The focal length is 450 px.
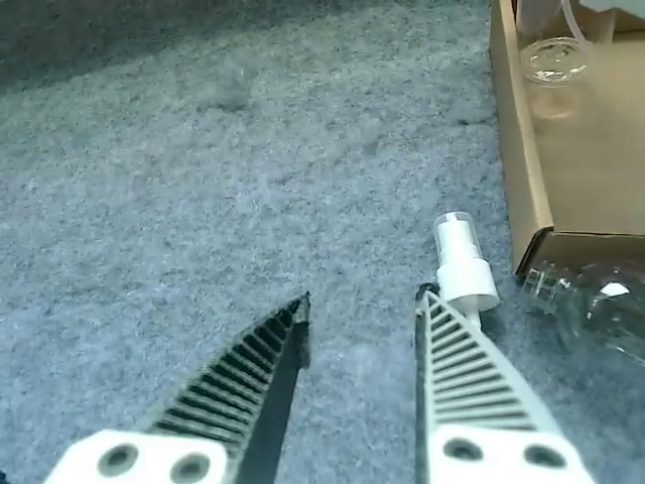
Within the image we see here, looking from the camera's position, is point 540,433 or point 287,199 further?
point 287,199

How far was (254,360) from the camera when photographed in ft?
0.344

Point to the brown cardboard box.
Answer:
(524,151)

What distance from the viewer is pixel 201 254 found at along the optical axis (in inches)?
9.25

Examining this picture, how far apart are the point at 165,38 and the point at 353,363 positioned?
26.6 centimetres

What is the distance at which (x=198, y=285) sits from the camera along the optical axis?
227 mm

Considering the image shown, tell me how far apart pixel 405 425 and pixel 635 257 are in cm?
10.6

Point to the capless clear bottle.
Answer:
[595,307]

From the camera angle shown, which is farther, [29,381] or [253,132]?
[253,132]

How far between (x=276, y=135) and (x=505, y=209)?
5.17 inches

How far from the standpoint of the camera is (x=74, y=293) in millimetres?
238

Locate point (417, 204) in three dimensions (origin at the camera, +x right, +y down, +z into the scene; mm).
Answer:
(48, -18, 226)

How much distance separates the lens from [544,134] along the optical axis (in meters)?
0.229

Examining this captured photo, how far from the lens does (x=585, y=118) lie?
0.755 ft

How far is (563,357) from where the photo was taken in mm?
182

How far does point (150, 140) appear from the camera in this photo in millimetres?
281

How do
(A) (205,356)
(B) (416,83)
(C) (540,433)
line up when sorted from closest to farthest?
1. (C) (540,433)
2. (A) (205,356)
3. (B) (416,83)

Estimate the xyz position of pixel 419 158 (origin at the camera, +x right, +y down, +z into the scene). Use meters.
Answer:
(0.052, -0.043, 0.239)

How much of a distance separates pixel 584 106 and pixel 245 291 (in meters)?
0.195
